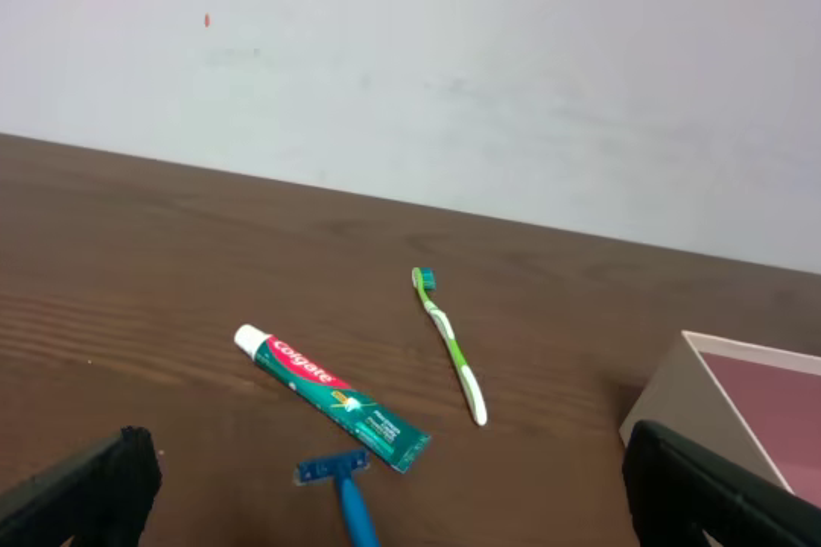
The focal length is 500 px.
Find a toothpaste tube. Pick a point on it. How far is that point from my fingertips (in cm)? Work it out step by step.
Where the fingertips would meet: at (375, 449), depth: about 9.5 cm
Toothpaste tube: at (394, 439), depth: about 29.2 cm
Ahead = object depth - fingertip depth = 29.2 - 9.5 = 19.7 cm
Right of the fingertips: about 0.9 cm
Down from the fingertips: about 6.4 cm
Straight-line distance = sqrt(ahead^2 + right^2 + down^2) = sqrt(19.7^2 + 0.9^2 + 6.4^2) = 20.7 cm
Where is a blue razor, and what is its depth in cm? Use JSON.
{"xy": [333, 468], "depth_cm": 27.9}
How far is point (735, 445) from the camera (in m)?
0.227
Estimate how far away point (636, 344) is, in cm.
44.1
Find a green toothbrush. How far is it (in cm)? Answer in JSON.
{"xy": [424, 283], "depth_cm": 44.8}
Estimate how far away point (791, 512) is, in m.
0.063
